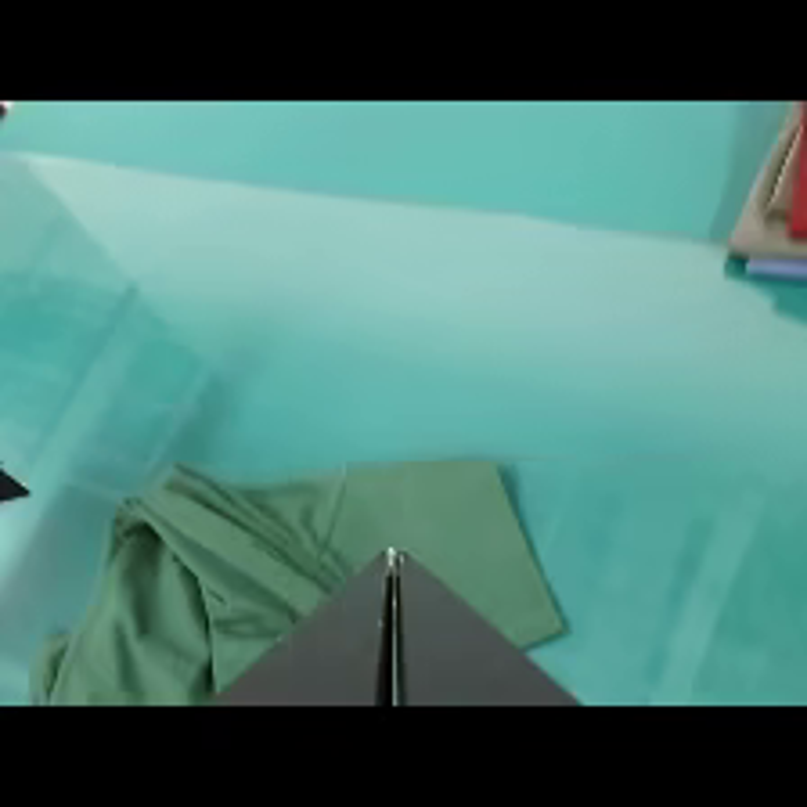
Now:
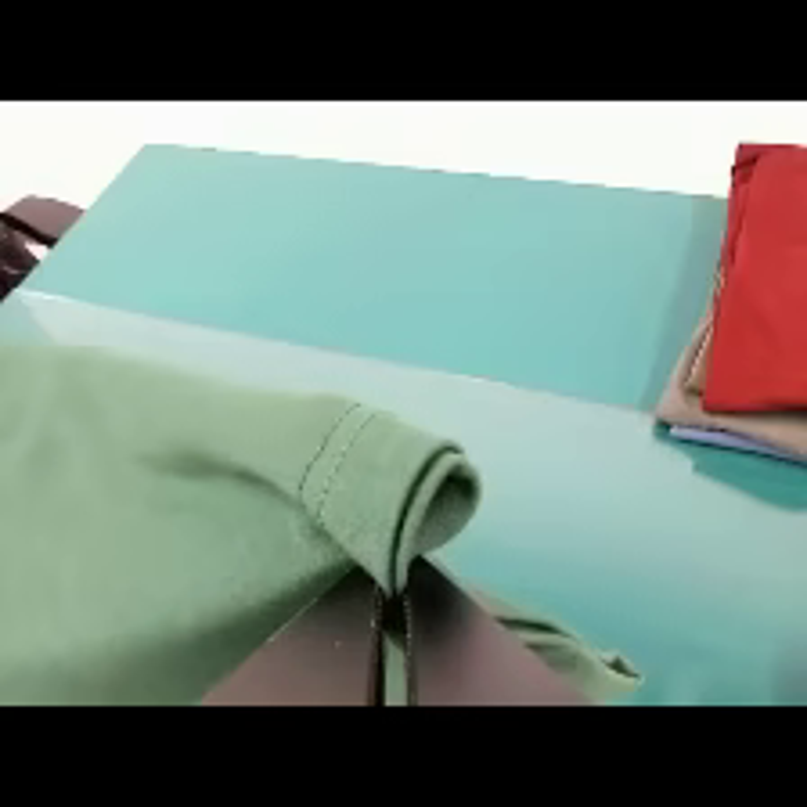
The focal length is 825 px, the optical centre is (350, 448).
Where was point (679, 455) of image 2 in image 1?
[754, 293]
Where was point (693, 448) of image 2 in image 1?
[773, 285]
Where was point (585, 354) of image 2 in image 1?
[639, 176]
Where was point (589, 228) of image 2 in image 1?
out of view
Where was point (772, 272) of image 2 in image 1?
out of view
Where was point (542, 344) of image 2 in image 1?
[585, 166]
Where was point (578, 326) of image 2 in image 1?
[629, 140]
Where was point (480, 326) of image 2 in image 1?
[509, 149]
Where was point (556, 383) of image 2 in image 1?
[603, 215]
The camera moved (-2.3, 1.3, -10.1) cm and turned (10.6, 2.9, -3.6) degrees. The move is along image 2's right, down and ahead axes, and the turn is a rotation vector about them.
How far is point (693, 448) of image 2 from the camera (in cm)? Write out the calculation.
Same point in image 1: (773, 285)
Lens distortion: small
Corrected for the turn = (773, 285) rotated by (-10.6, -2.9, 3.6) degrees = (720, 466)
Parallax in x = 720 - 693 = 27 px
Pixels from centre = 720 - 350 = 370 px
Depth = (focal length * move right - pixels from centre * move ahead) / parallax = (825 * (-2.3) - 370 * (-10.1)) / 27 = (-1897.5 - (-3737)) / 27 = 1839.5 / 27 = 68.1 cm
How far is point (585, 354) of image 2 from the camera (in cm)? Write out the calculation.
Same point in image 1: (639, 176)
Lens distortion: small
Corrected for the turn = (639, 176) rotated by (-10.6, -2.9, 3.6) degrees = (593, 356)
Parallax in x = 593 - 585 = 8 px, too small to triangulate
Estimated depth ≈ 76.5 cm
